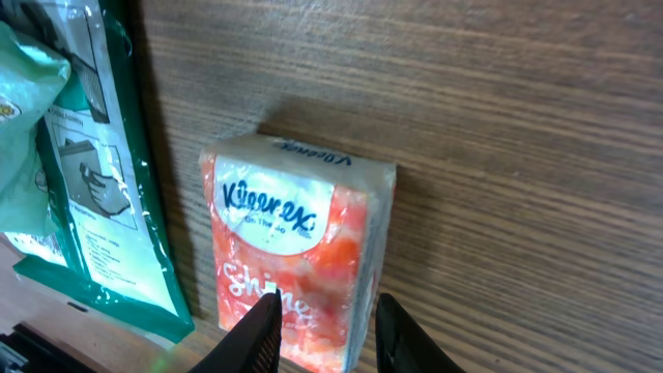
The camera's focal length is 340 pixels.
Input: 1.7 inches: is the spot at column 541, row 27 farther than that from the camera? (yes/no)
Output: Yes
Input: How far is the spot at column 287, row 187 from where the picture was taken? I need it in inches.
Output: 3.4 inches
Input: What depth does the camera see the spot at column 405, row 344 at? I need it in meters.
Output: 0.065 meters
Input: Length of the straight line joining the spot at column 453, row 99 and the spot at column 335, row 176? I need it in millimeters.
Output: 36 millimeters
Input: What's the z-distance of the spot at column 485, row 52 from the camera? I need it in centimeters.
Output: 7.9 centimeters
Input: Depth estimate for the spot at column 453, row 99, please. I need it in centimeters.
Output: 8.7 centimeters
